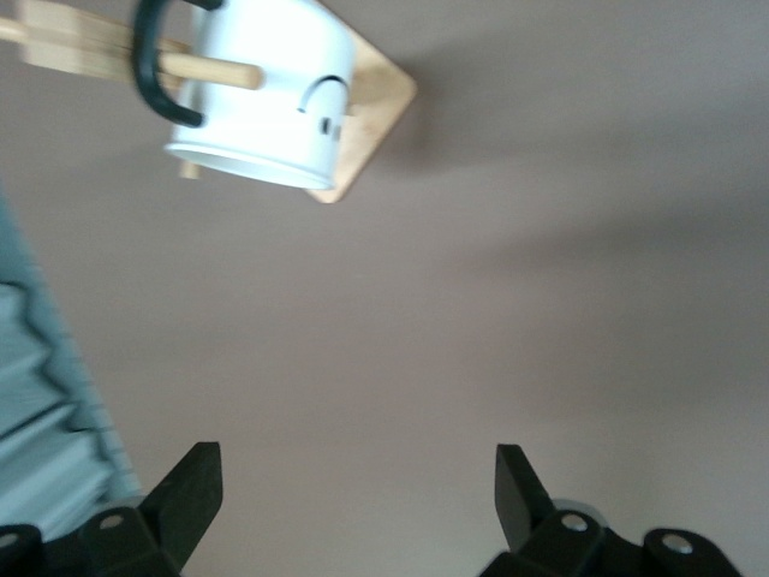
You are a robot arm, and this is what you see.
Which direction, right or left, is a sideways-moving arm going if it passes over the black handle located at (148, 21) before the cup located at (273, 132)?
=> right
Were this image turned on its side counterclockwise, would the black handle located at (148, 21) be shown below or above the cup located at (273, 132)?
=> below
